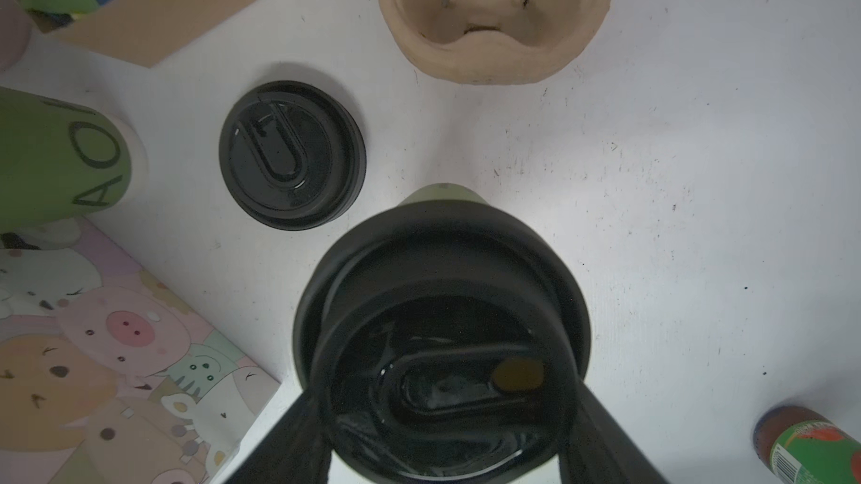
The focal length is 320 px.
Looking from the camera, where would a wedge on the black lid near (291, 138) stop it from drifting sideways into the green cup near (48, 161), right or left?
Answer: left
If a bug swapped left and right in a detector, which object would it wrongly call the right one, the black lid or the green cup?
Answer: the green cup
